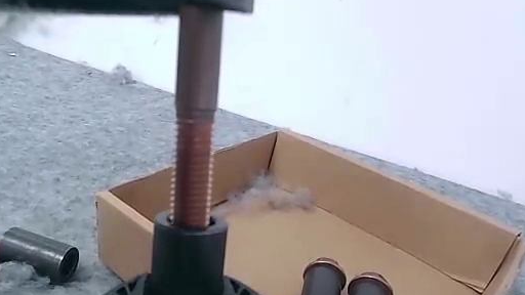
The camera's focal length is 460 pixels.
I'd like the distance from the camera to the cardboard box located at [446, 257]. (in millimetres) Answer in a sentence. The cardboard box located at [446, 257] sits 283 millimetres from the camera.
